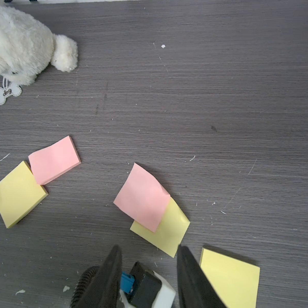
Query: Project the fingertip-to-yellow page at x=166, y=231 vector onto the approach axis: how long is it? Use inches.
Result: 4.8 inches
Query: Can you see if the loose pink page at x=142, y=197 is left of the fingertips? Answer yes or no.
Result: yes
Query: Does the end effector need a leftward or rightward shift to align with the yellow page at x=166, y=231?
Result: right
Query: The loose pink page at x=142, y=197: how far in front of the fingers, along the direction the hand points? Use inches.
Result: 5.8 inches
